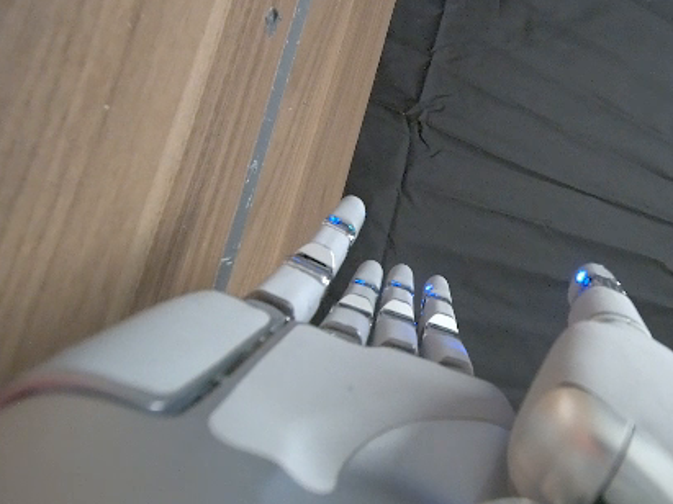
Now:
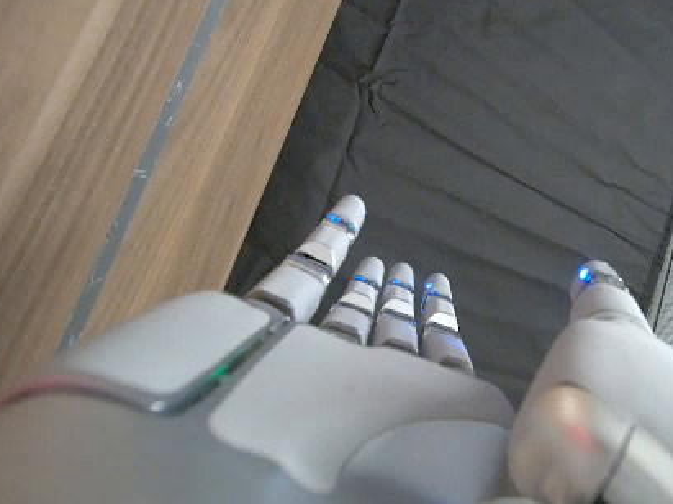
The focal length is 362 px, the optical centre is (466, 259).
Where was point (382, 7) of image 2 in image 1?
[422, 35]
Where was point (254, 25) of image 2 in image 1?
[315, 84]
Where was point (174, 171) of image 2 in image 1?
[254, 247]
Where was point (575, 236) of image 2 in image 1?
[644, 240]
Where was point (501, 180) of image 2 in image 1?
[559, 192]
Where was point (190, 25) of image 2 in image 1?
[261, 102]
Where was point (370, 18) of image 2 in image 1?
[412, 49]
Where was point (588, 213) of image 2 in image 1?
[657, 214]
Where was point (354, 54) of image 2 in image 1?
[400, 88]
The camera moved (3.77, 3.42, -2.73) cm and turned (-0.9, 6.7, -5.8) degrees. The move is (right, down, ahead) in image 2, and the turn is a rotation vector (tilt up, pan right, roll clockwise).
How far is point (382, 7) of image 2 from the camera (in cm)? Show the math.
In image 1: (422, 35)
Lens distortion: small, but non-square pixels can throw off triangulation
Estimated depth ≈ 64.6 cm
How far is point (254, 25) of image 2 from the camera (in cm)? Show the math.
In image 1: (315, 84)
Lens distortion: small, but non-square pixels can throw off triangulation
Estimated depth ≈ 32.7 cm
